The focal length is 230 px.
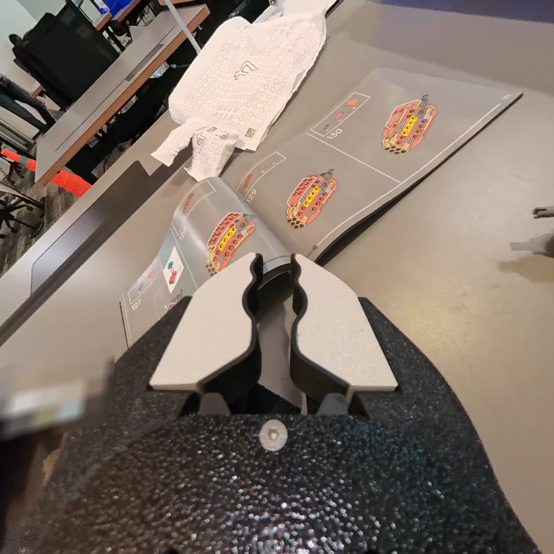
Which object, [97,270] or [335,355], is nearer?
[335,355]

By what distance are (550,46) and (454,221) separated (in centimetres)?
14.9

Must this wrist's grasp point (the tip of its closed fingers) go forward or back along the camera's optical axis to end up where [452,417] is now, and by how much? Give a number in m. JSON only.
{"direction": "back", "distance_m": 0.087}

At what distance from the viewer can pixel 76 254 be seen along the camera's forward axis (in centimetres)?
34.3

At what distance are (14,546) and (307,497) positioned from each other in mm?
301

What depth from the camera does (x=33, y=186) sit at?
390.3 cm

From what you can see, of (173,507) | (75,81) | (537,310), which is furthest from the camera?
(75,81)

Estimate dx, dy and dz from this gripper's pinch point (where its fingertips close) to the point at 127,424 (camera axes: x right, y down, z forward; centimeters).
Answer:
(-3.4, 4.5, -8.9)

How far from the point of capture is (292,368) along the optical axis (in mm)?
75

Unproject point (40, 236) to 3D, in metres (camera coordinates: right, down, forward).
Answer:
(-2.979, -0.514, 2.928)

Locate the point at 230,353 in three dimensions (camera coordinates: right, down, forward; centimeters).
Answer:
(-1.4, 2.3, 7.1)

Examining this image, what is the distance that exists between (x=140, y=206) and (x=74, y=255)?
5.29 inches

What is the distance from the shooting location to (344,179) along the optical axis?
0.18 metres

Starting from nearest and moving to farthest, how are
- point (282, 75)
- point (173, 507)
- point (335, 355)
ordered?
point (173, 507) → point (335, 355) → point (282, 75)

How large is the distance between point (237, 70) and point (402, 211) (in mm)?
291

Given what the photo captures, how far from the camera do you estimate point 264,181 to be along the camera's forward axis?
20.6 centimetres

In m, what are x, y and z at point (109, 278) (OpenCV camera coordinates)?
(-0.201, 0.001, 0.279)

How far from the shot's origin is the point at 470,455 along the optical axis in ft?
0.16

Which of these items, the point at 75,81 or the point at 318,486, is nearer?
the point at 318,486

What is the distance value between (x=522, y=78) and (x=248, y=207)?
208 millimetres

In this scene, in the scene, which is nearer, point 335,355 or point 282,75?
point 335,355

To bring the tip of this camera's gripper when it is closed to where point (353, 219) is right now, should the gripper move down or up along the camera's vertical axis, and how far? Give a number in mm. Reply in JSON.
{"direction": "up", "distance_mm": 27}

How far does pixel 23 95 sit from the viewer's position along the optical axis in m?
2.19

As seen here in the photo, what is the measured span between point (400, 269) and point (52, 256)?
496 mm

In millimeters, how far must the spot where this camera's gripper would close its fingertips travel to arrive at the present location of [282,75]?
251

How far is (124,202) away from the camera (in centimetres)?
34.4

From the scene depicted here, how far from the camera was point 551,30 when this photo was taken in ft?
0.54
